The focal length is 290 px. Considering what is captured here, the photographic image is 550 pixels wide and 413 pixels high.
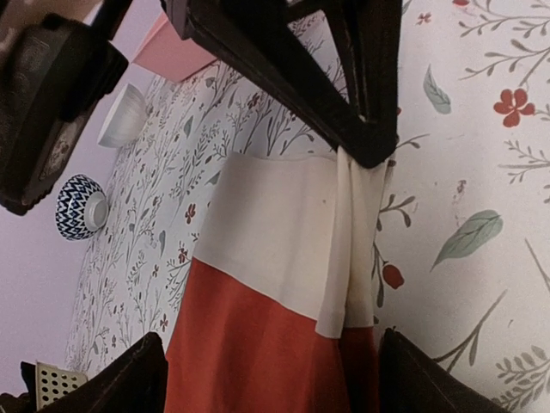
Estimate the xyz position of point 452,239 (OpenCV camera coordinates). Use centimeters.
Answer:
(6.6, 1.4, 9.3)

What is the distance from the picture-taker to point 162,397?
8.3 cm

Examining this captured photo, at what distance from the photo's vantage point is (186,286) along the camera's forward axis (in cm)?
18.1

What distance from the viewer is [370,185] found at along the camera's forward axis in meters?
0.114

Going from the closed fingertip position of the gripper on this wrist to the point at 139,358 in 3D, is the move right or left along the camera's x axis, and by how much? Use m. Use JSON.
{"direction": "left", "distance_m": 0.040}

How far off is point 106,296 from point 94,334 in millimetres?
77

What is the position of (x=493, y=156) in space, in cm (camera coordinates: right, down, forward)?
(8.4, -1.8, 8.9)

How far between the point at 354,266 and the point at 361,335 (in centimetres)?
2.6

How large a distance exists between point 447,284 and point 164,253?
22.4 centimetres

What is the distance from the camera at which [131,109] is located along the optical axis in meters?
0.425

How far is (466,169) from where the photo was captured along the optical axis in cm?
9.6

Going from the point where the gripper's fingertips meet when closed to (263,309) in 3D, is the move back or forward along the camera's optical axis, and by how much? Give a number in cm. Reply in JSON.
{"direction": "forward", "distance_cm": 4.3}

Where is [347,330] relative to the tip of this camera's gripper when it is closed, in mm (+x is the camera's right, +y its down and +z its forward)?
(27, -5, 4)

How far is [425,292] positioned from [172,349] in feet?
0.532

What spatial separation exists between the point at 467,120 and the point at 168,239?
9.50 inches

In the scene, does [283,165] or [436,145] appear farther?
[283,165]

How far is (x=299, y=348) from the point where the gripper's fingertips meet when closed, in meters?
0.024

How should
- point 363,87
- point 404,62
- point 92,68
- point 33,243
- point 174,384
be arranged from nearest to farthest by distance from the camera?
point 92,68
point 363,87
point 404,62
point 174,384
point 33,243

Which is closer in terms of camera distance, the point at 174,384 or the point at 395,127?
the point at 395,127

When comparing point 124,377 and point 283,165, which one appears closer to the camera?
point 124,377

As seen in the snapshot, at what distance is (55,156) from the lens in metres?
0.063

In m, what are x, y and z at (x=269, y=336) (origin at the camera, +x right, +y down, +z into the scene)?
(-0.002, 0.062, 0.127)

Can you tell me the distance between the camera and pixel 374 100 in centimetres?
9.1

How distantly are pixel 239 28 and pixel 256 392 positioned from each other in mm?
142

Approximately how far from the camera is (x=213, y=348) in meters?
0.147

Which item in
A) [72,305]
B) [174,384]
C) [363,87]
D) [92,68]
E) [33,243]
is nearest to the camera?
[92,68]

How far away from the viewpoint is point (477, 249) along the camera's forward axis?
0.085 metres
